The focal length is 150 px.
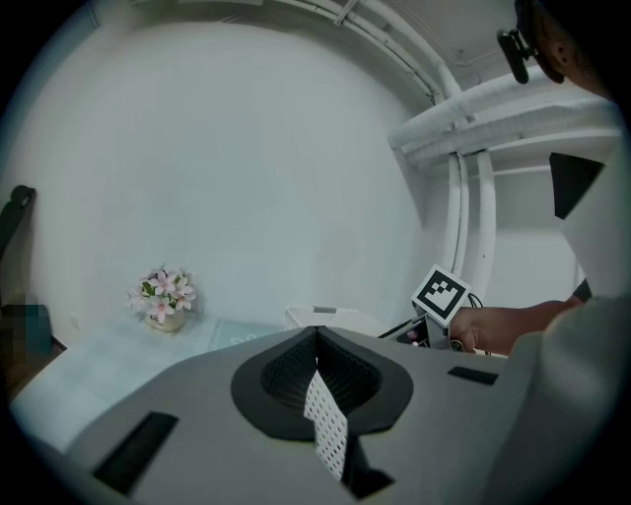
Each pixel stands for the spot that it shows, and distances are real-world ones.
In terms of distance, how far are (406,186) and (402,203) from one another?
148 mm

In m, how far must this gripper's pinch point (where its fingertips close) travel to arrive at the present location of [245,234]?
0.563

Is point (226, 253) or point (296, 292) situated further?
point (296, 292)

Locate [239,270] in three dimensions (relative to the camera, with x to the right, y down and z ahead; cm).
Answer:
(-31.6, 7.2, 57.6)

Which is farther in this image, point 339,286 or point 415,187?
point 415,187

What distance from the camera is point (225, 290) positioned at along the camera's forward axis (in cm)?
55.9

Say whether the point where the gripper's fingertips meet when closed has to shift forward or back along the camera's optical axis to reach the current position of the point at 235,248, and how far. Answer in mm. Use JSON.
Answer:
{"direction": "forward", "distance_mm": 452}

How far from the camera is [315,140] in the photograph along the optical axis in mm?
642

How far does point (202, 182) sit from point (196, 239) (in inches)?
9.02

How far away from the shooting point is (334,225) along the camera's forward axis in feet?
2.370

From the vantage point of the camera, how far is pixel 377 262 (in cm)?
85.5

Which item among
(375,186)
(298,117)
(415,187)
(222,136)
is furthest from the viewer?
(415,187)

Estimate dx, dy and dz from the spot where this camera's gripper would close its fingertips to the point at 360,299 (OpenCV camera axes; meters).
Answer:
(0.256, 0.216, 0.723)

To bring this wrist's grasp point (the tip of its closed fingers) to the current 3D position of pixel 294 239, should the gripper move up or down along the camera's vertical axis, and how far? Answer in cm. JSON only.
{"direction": "up", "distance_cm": 11.7}

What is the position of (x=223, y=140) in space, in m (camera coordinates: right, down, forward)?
(-0.394, -0.485, 0.487)

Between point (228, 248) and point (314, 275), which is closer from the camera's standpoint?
point (228, 248)

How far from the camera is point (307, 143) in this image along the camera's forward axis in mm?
627

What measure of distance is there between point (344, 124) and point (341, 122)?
2.1 cm

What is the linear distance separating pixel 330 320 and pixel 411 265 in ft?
2.978

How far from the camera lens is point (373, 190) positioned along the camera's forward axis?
2.627ft

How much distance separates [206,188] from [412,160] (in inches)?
51.34

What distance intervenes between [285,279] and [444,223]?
1190 mm

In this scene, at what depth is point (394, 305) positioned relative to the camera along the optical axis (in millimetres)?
971

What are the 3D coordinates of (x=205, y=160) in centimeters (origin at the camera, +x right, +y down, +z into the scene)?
(-45.3, -38.6, 47.3)

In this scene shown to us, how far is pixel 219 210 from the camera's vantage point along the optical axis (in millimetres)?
523

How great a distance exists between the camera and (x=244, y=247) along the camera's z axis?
57.5cm

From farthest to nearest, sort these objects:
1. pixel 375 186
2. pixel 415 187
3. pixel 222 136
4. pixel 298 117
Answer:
pixel 415 187 → pixel 375 186 → pixel 298 117 → pixel 222 136
